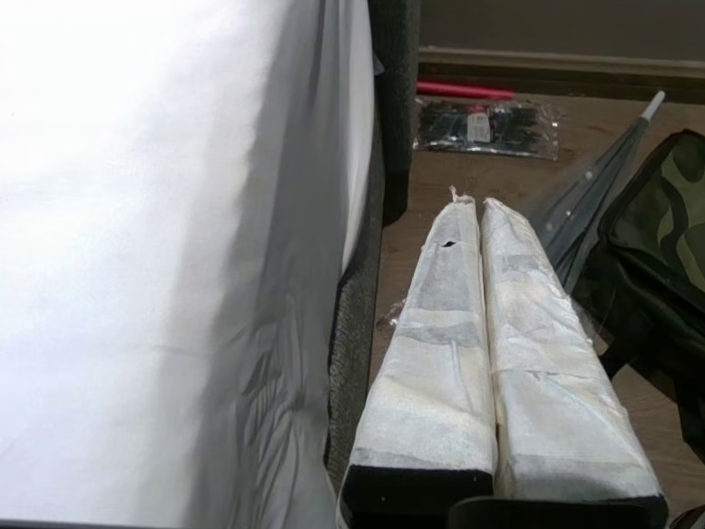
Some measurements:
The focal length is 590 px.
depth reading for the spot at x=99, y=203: 21.3 cm
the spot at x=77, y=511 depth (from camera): 17.9 cm
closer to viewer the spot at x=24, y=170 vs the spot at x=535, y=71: the spot at x=24, y=170
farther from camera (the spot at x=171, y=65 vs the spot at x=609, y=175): the spot at x=609, y=175
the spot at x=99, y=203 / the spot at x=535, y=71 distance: 81.9 cm
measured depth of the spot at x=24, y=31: 23.9 cm
